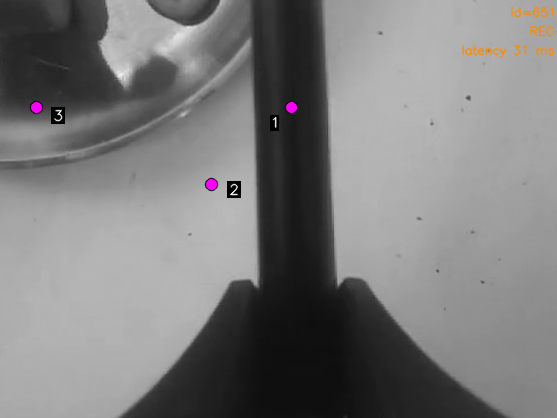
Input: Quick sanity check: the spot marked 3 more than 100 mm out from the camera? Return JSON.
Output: {"value": true}
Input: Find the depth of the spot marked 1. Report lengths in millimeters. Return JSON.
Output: {"value_mm": 106}
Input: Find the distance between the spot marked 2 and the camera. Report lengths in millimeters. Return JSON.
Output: {"value_mm": 245}
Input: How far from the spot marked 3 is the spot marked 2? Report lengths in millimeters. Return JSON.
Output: {"value_mm": 80}
